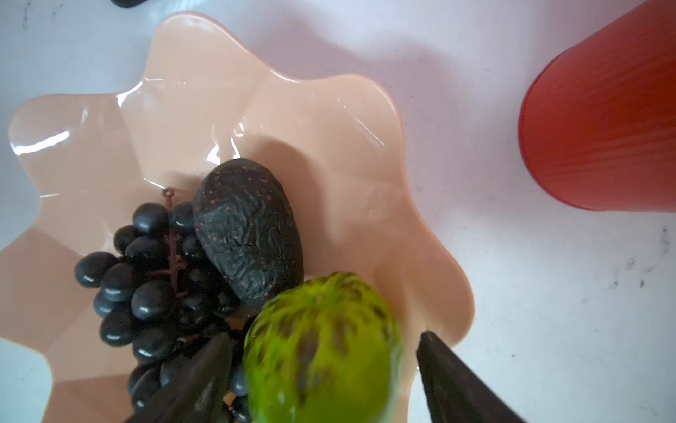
Question: Of the red cup or the dark avocado, which one would someone be wrong to call the one on the right in this photo?
Answer: the dark avocado

Question: If this photo were printed on clear film and viewed from the front, would the dark avocado be on the right or left of the red cup?
Answer: left

